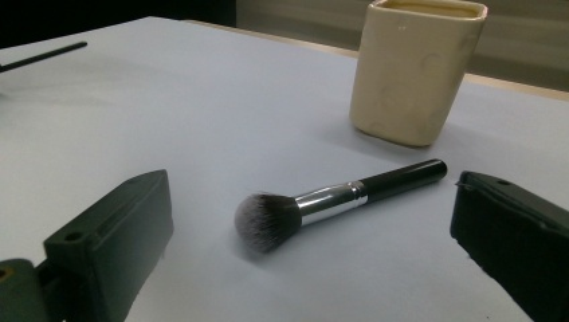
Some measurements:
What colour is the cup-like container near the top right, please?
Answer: Cream or pale yellow
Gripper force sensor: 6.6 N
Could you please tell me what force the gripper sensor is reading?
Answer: The gripper force sensor is reading 6.6 N.
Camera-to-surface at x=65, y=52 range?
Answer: The camera is 445 mm from the surface at x=65, y=52.
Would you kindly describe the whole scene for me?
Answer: A makeup brush lies on a white tabletop between two dark gripper fingers, with a cream cup standing behind it. A thin dark stick-like object is partly visible at the left edge.
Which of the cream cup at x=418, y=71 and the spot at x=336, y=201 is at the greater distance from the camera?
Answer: The cream cup is further away.
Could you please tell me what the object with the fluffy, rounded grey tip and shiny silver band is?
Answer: It is a makeup brush with a black handle.
